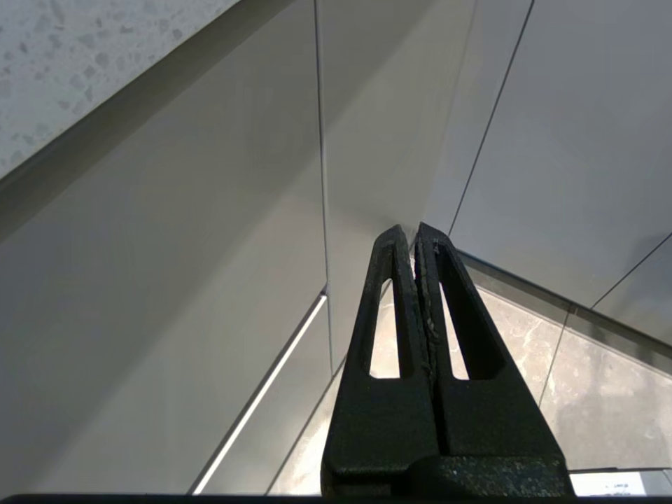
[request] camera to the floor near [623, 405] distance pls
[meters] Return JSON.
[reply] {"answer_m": 0.869}
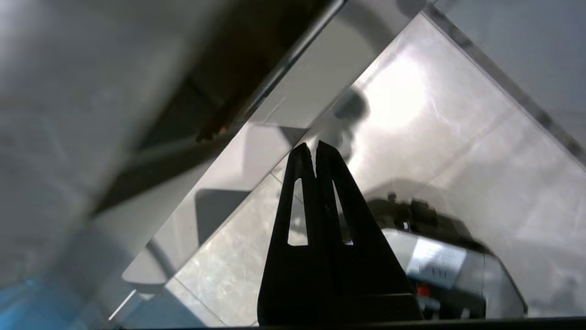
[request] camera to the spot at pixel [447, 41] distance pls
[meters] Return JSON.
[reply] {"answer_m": 0.743}
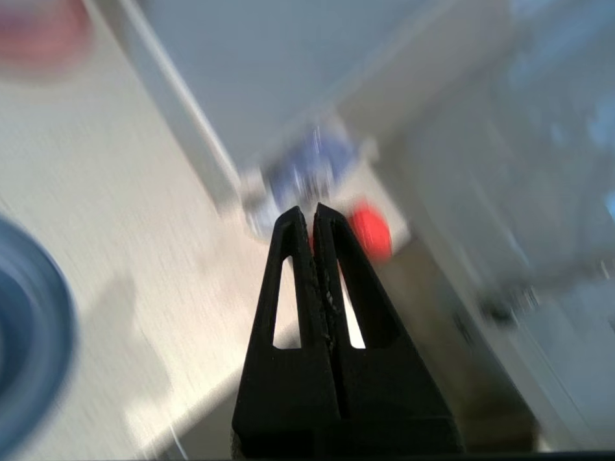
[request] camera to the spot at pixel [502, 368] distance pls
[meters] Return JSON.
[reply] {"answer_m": 0.929}
